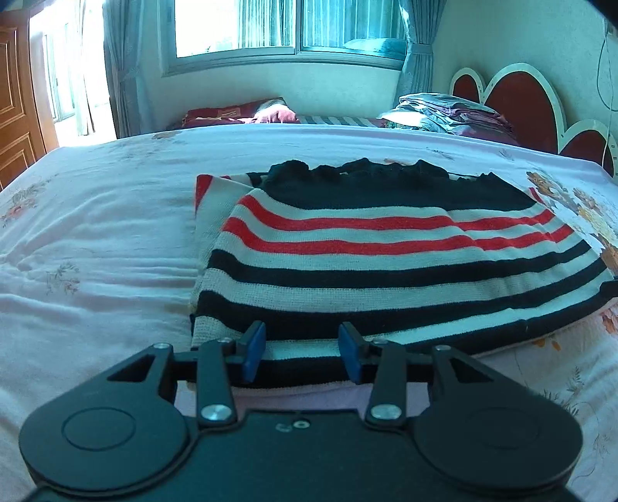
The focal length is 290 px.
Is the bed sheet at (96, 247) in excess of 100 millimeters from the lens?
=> Yes.
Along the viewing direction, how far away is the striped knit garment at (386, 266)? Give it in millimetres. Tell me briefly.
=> It's 207 millimeters away.
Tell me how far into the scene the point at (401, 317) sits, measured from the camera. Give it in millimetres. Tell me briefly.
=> 174 millimeters.
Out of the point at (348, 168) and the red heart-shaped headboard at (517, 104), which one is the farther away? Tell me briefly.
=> The red heart-shaped headboard at (517, 104), by depth.
